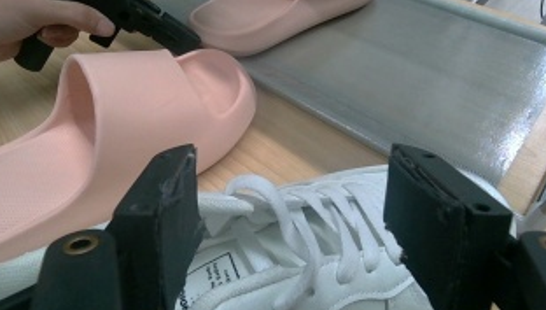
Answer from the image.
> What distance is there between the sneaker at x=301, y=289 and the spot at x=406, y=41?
roughly 34.7 centimetres
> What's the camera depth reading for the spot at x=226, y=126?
roughly 28.1 centimetres
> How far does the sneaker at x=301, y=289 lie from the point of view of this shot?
roughly 13.1 centimetres
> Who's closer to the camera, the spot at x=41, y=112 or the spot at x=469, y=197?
the spot at x=469, y=197
